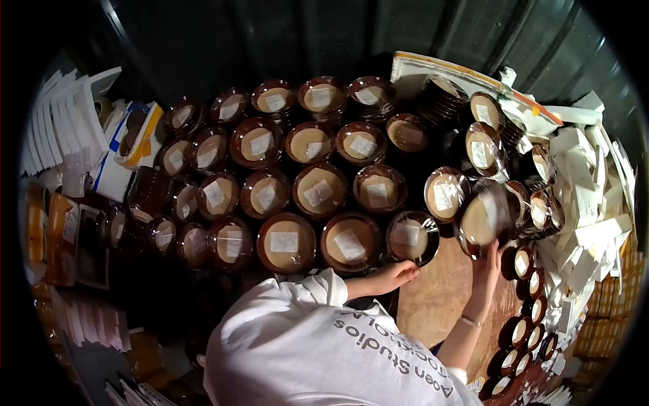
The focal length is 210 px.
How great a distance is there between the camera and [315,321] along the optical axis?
0.733 feet

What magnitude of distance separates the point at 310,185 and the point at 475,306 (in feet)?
1.609

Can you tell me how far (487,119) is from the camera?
1.593ft

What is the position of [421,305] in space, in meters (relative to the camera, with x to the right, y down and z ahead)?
(0.303, 0.348, 0.617)

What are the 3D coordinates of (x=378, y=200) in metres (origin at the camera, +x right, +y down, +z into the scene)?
(0.116, -0.013, 0.544)

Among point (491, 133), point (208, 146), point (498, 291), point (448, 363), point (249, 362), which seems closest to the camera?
point (249, 362)

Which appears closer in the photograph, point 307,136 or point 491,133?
point 491,133

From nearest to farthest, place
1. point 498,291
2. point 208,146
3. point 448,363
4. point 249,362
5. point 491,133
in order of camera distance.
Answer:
point 249,362
point 448,363
point 491,133
point 208,146
point 498,291

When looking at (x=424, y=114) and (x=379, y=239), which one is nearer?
(x=379, y=239)

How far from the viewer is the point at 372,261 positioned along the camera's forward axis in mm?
461

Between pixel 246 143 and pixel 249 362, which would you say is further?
pixel 246 143

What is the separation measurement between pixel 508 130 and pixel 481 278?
52.1cm

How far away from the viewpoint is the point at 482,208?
12.15 inches

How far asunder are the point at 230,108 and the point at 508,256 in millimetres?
1213

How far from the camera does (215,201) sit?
54.7 centimetres

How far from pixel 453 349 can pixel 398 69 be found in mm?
758

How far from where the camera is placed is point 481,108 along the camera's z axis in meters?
0.486

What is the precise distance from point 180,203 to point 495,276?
2.853 feet

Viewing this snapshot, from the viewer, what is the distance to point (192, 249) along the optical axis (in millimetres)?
502

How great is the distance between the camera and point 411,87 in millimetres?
594

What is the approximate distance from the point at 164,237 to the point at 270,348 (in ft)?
2.124

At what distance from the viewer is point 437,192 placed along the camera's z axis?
1.695ft

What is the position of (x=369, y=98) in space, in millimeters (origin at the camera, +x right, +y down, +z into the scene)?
(103, -320, 564)
